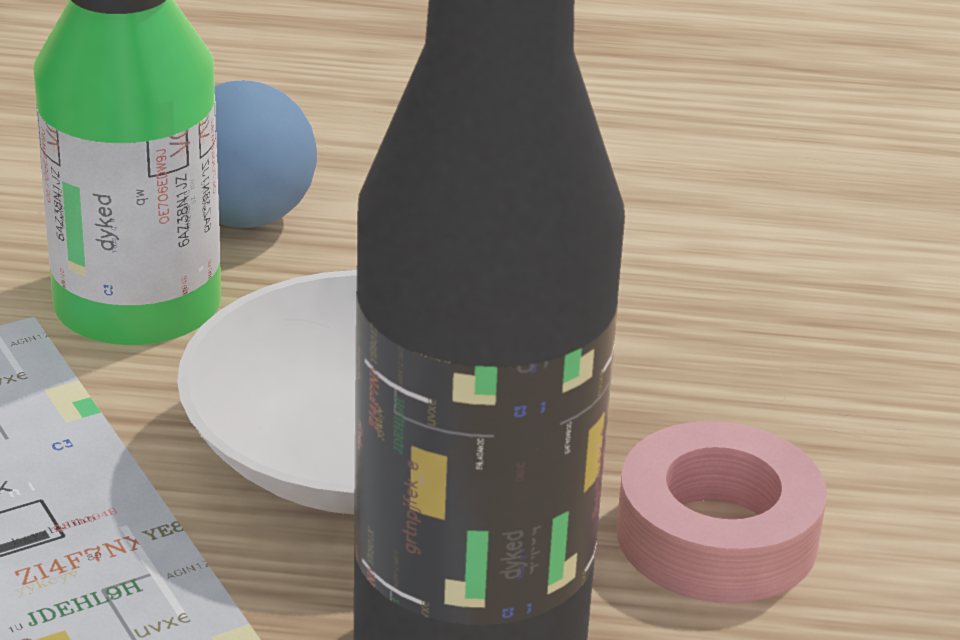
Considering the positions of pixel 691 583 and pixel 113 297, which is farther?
pixel 113 297

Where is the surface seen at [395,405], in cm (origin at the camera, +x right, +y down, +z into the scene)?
(-1.9, 1.9, 49.5)

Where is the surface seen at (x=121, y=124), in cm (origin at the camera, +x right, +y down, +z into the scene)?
(-10.4, -5.7, 63.7)

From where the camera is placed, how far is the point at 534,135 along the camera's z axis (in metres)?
0.461

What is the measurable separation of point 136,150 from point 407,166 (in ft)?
0.636

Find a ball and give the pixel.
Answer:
(260, 153)

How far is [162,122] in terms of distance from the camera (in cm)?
64.1

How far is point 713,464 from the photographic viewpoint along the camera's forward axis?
0.621 metres

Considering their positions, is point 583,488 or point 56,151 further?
point 56,151

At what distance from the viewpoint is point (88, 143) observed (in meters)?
0.642

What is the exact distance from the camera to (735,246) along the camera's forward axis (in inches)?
29.24

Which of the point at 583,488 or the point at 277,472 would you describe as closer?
the point at 583,488

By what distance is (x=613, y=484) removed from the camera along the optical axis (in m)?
0.633

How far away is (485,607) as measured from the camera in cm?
51.8

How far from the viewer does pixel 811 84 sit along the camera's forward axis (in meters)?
0.842

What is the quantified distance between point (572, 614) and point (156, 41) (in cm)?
21.7

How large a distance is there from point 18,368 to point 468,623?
0.209 meters

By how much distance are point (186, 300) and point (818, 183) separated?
237 millimetres
